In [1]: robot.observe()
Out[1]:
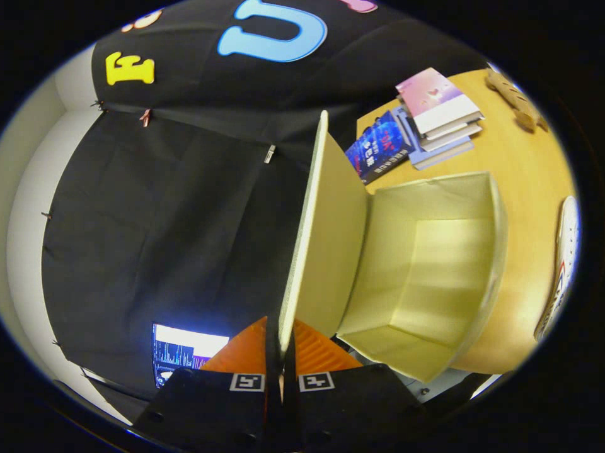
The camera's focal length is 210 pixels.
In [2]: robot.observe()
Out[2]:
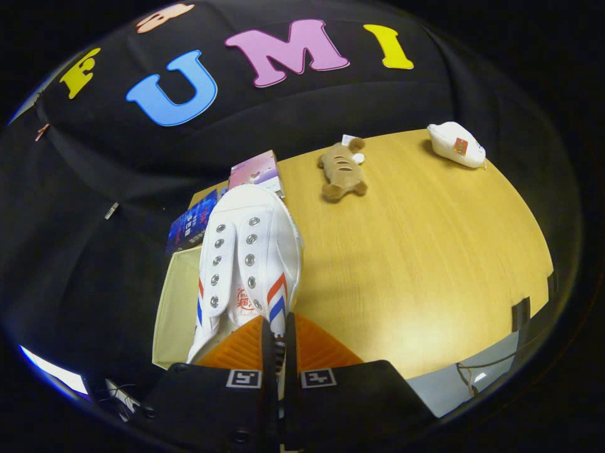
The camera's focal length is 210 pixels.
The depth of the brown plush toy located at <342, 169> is 531 mm.
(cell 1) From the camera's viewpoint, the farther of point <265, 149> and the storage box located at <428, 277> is point <265, 149>.
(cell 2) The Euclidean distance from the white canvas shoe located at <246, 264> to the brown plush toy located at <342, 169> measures 467 mm.
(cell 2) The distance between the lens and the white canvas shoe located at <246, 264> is 136 mm.
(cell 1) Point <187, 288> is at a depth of 736 mm.
